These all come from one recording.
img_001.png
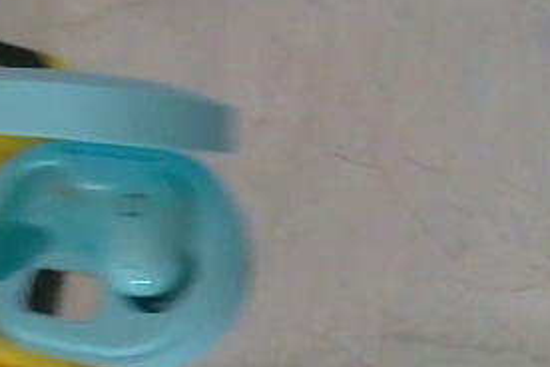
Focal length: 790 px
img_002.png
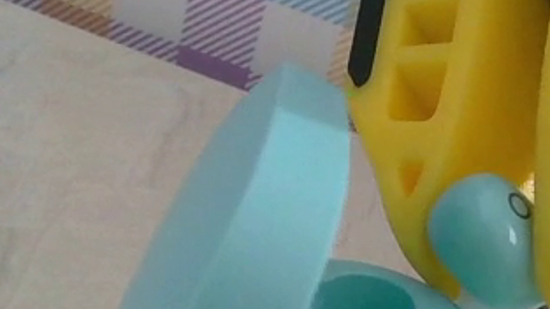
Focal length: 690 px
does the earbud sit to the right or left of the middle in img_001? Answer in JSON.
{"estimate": "left"}
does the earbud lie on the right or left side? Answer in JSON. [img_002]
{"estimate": "right"}
